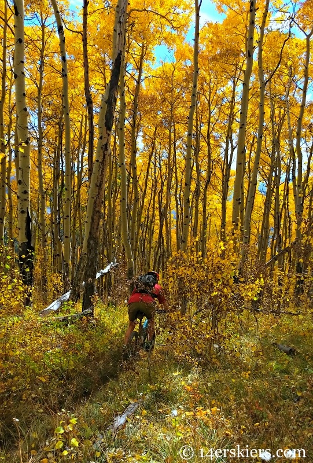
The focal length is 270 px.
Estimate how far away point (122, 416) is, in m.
2.32
